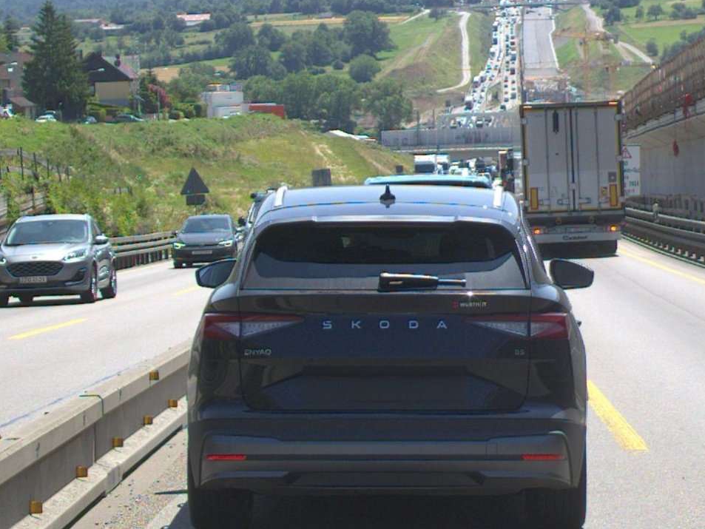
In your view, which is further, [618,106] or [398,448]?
[618,106]

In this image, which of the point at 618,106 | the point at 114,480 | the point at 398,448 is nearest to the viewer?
the point at 398,448

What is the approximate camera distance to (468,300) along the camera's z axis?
34.6ft

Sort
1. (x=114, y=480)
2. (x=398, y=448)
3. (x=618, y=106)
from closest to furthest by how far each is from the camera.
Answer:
1. (x=398, y=448)
2. (x=114, y=480)
3. (x=618, y=106)

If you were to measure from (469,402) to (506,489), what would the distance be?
40 centimetres

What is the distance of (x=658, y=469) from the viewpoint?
14.5 metres

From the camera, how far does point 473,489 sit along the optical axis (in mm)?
10671

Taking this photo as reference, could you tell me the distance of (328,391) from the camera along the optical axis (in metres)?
10.6

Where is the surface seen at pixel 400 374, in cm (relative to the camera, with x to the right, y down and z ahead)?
(20, 45, 1052)

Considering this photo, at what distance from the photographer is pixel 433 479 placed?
10424mm

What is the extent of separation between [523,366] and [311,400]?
2.94ft

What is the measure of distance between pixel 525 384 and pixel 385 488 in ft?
2.41

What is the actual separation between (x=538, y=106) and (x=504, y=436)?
178 feet

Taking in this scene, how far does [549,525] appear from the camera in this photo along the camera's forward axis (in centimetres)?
1122

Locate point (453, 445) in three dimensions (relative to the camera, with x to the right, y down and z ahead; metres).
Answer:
(0.42, 0.74, 10.51)

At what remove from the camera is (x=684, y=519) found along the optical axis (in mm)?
12204

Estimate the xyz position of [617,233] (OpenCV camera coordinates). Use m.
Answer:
(6.74, -0.78, 64.31)

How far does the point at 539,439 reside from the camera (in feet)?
34.4

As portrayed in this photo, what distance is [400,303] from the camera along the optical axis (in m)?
10.5

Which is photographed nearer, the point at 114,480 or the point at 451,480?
the point at 451,480

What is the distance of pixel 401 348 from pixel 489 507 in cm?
81

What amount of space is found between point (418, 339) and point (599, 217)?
2134 inches
